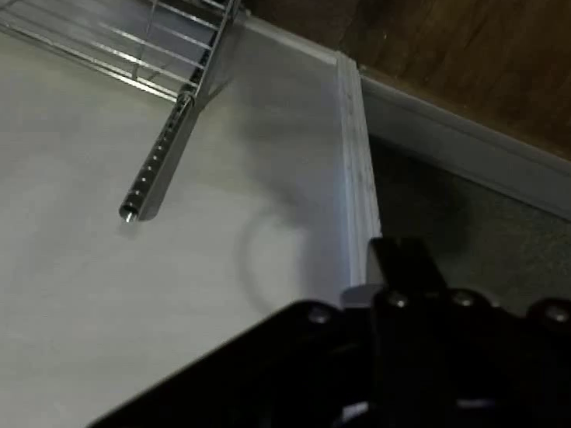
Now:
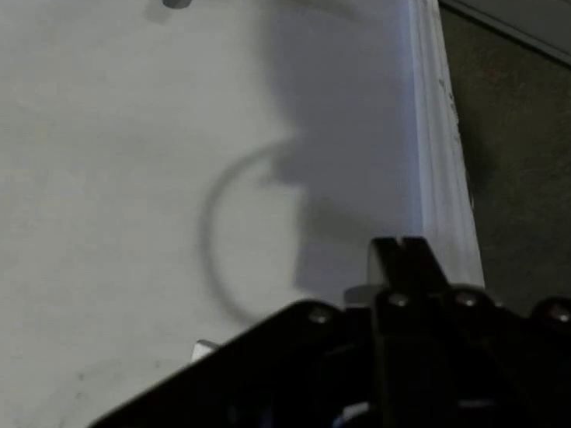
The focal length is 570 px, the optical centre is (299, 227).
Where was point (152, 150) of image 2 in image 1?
[126, 367]
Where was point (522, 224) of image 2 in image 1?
hidden
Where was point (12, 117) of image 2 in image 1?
[11, 352]
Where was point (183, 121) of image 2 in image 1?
[152, 334]
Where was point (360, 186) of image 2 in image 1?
hidden
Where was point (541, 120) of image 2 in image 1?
[482, 242]
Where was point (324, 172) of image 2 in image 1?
hidden
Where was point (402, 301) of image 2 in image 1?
on the gripper
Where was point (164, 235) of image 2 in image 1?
out of view
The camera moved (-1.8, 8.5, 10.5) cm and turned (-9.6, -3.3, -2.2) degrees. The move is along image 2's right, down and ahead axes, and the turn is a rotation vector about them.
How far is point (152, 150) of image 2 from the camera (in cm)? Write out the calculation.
In image 1: (126, 367)
Lens distortion: small
With the camera's turn undone = (126, 367) rotated by (9.6, 3.3, 2.2) degrees = (162, 262)
Parallax in y = 262 - 150 = 112 px
Pixels from centre = 262 - 227 = 35 px
Depth = (focal length · move down - pixels from centre · move ahead) / parallax = (570 · 8.5 - 35 · 10.5) / 112 = (4845 - 367.5) / 112 = 4477.5 / 112 = 40.0 cm
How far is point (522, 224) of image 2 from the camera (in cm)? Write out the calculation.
In image 1: hidden, so can't triangulate
Depth by eye ≈ 150.7 cm
